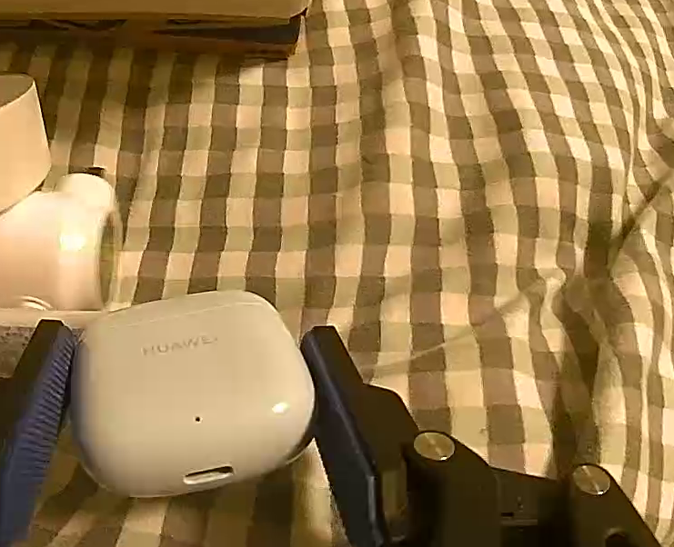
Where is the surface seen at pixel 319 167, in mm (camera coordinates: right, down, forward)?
(-5, -35, 187)

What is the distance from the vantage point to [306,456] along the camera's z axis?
12.5 cm

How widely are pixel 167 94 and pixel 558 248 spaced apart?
0.154 meters

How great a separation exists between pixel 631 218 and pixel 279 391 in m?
0.157

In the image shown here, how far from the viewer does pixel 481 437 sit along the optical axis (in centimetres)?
12.8

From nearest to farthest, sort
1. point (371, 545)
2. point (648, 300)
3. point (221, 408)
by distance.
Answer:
point (371, 545), point (221, 408), point (648, 300)

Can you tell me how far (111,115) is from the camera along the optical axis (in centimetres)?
19.4

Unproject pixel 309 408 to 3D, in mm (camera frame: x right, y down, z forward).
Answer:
(-4, 25, 101)

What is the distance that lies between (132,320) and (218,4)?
126mm

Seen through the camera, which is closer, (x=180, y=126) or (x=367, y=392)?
(x=367, y=392)

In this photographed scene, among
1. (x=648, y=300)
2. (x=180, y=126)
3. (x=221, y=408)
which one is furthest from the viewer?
(x=180, y=126)

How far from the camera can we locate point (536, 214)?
0.179 metres

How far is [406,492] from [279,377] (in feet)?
0.113

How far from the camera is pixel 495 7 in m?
0.218

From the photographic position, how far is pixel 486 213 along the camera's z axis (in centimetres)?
18.0

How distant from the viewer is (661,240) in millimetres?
168

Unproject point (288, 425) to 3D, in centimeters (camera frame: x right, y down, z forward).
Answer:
(-0.8, 2.7, 9.8)

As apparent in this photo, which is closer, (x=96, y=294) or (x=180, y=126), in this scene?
(x=96, y=294)

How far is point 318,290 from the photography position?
0.561 feet

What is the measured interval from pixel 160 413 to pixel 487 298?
0.109 metres

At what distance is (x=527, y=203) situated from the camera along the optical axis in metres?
0.180

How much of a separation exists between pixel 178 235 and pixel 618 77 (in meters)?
0.193

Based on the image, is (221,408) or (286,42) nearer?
(221,408)
